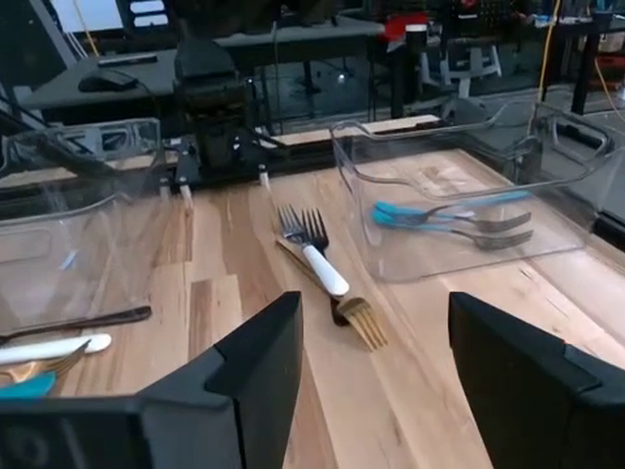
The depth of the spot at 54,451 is 37 mm.
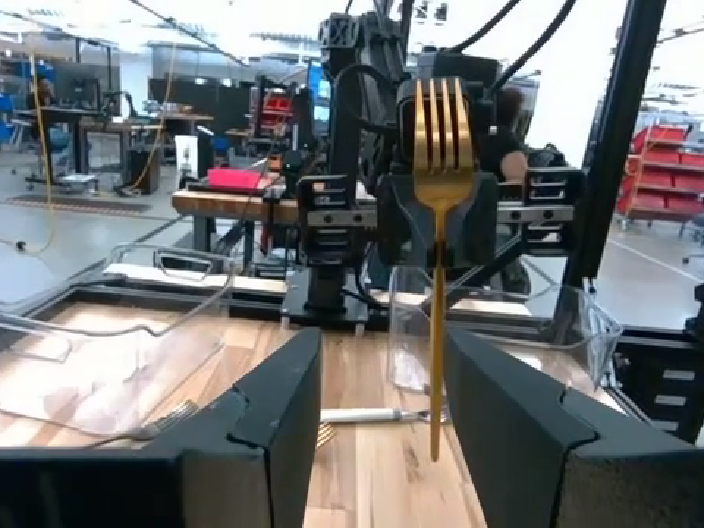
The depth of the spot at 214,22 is 4667 mm.
